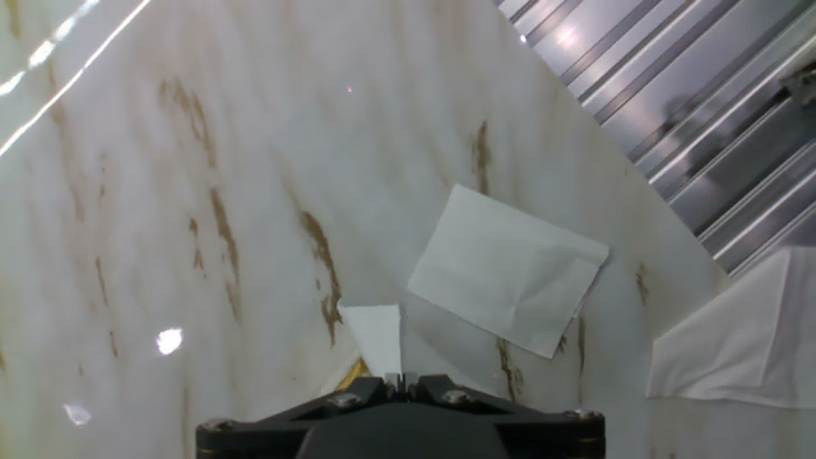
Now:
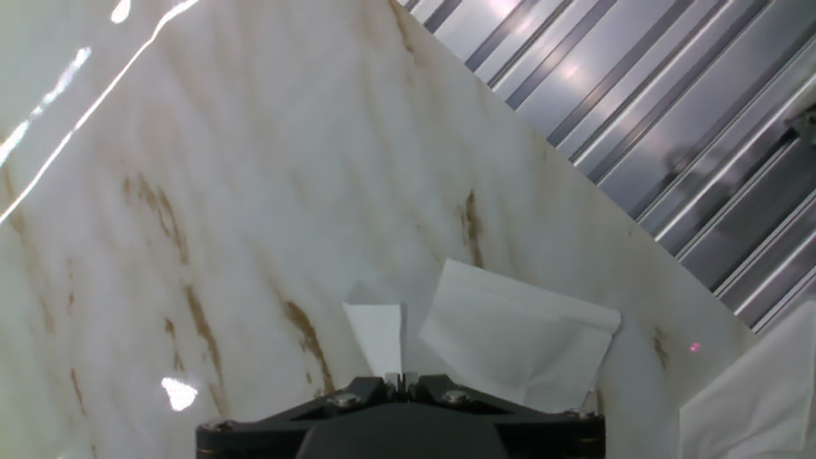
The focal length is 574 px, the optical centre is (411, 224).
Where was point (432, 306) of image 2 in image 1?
[438, 227]
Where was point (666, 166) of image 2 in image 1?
[665, 114]
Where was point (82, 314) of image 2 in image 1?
[112, 206]
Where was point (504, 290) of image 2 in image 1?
[505, 217]
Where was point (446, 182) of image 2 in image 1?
[461, 113]
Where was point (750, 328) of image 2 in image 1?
[727, 272]
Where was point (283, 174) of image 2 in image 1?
[310, 91]
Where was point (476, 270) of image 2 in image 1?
[480, 197]
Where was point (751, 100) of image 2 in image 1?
[751, 60]
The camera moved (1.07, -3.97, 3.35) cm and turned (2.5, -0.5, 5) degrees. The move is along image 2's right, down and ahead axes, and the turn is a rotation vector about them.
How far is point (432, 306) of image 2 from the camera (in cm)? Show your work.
Match in image 1: (438, 227)
Lens distortion: small
Corrected for the turn = (438, 227) rotated by (-2.5, 0.5, -5) degrees = (444, 249)
Parallax in y = 249 - 306 = -57 px
Pixels from centre = 249 - 224 = 25 px
Depth = (focal length * move down - pixels from centre * move ahead) / parallax = (574 * (-3.97) - 25 * 3.35) / (-57) = (-2278.78 - 83.75) / (-57) = -2362.53 / (-57) = 41.4 cm
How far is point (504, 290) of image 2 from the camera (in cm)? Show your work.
Match in image 1: (505, 217)
Lens distortion: small
Corrected for the turn = (505, 217) rotated by (-2.5, 0.5, -5) degrees = (510, 234)
Parallax in y = 234 - 290 = -56 px
Pixels from centre = 234 - 224 = 10 px
Depth = (focal length * move down - pixels from centre * move ahead) / parallax = (574 * (-3.97) - 10 * 3.35) / (-56) = (-2278.78 - 33.5) / (-56) = -2312.28 / (-56) = 41.3 cm
